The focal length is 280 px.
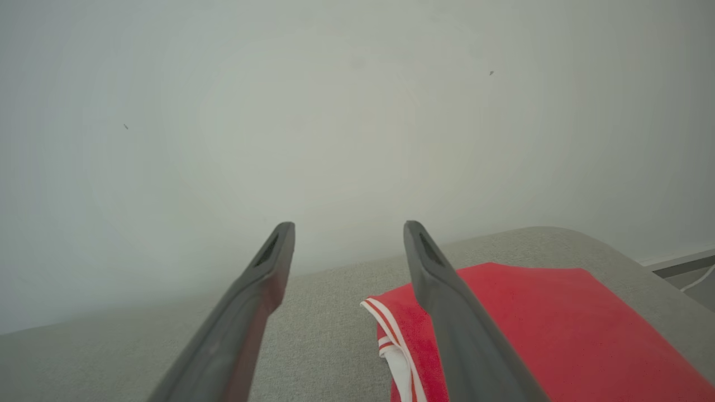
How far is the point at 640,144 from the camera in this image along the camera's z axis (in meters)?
0.442

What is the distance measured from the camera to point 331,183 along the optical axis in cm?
46.3

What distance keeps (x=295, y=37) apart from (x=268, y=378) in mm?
397

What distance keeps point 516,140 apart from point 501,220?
14.9 centimetres

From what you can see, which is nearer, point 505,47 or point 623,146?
point 505,47

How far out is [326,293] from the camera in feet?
1.076

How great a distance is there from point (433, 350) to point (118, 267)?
0.602 m

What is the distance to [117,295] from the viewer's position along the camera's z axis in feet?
1.779

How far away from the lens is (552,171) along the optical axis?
1.523 feet

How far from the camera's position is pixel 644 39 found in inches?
14.78

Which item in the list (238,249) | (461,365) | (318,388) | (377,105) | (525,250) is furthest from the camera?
(238,249)

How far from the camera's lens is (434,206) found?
48.9 centimetres

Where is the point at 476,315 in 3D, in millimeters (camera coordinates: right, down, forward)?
(30, 28, 68)

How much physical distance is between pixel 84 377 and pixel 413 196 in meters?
0.481

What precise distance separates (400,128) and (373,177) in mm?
89

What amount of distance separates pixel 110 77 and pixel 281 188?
283 millimetres

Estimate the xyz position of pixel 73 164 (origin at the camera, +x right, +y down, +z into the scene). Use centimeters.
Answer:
(-45.4, -6.0, 42.4)

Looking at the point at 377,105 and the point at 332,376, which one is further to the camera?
the point at 377,105

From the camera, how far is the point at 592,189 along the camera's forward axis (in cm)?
47.8

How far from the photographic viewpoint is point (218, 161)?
1.427 ft

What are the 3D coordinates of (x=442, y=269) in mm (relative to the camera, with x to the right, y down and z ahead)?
(26, 21, 83)

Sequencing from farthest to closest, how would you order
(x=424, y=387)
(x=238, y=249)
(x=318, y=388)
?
(x=238, y=249)
(x=318, y=388)
(x=424, y=387)

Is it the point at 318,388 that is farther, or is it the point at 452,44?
the point at 452,44
